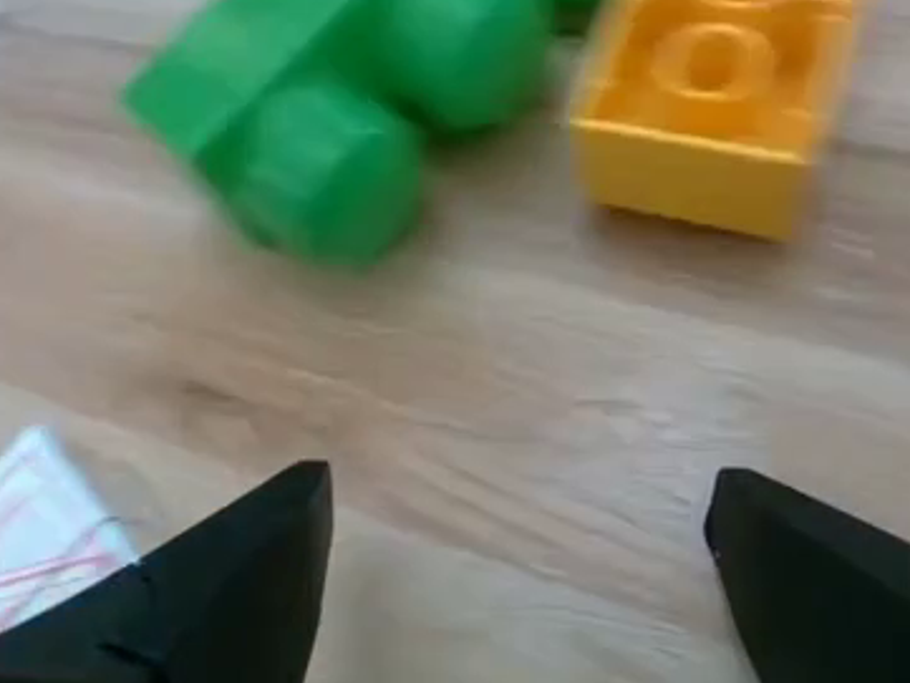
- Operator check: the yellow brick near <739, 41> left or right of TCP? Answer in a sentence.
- To bring the tool in line with the yellow brick near <739, 41>, nudge it right.
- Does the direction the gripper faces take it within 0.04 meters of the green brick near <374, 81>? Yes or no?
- no
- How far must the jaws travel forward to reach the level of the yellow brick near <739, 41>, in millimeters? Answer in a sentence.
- The approach depth from the fingertips to the yellow brick near <739, 41> is about 26 millimeters.
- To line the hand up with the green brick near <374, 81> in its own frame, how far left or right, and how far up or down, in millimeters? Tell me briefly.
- It's 23 millimeters left and 51 millimeters up.
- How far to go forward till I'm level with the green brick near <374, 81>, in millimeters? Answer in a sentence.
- In the gripper's forward direction, the gap from the tips to the green brick near <374, 81> measures 41 millimeters.
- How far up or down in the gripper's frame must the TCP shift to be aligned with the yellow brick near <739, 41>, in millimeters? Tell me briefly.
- The gripper should go 57 millimeters up.
